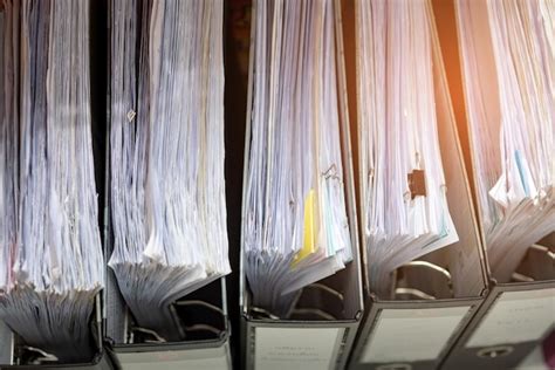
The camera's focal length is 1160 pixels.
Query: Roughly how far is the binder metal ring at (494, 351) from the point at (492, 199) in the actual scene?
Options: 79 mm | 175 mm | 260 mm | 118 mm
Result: 118 mm
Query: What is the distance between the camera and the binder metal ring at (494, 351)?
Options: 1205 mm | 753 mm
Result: 753 mm
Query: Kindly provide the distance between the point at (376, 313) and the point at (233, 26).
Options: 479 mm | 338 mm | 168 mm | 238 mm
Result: 238 mm
